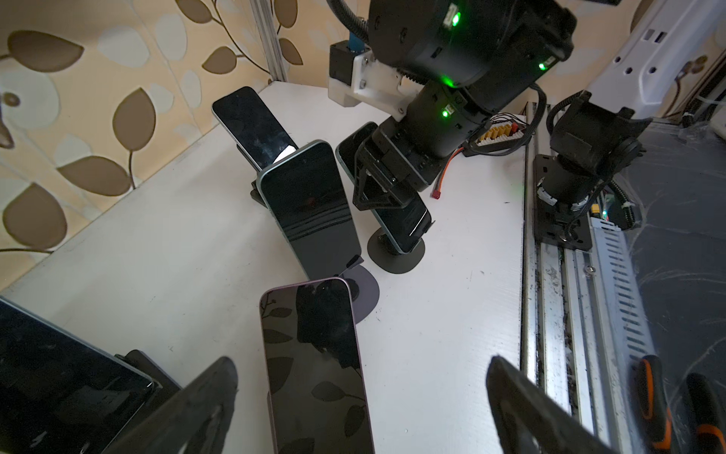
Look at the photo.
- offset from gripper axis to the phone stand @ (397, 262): right 5 centimeters, down 12 centimeters
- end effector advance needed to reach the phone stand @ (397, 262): 24 centimeters
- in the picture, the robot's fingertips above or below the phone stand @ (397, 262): below
